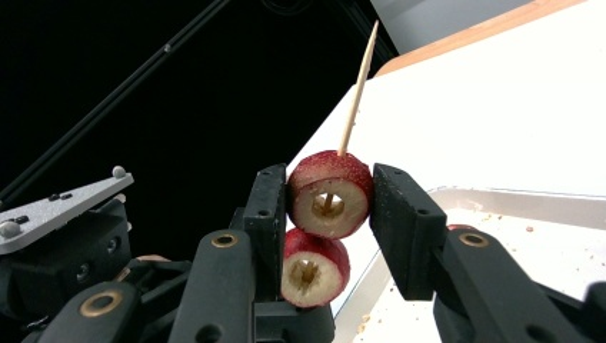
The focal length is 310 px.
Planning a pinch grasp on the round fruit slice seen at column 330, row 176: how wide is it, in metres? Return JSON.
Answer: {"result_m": 0.024}
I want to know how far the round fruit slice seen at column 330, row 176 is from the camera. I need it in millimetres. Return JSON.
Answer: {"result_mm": 87}
